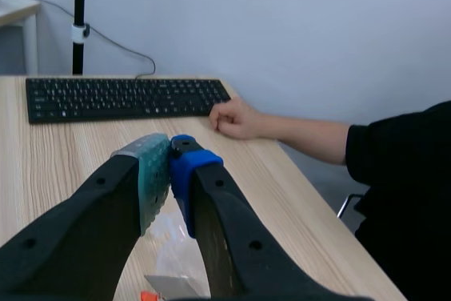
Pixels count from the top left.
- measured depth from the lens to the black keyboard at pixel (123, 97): 0.609 m
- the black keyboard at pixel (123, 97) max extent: 0.407 m
